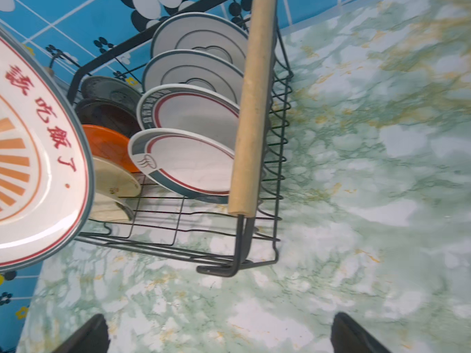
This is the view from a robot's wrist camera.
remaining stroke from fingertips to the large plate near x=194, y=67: 0.273 metres.
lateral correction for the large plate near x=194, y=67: Left.
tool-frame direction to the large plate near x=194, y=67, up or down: Up.
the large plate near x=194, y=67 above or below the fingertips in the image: Above.
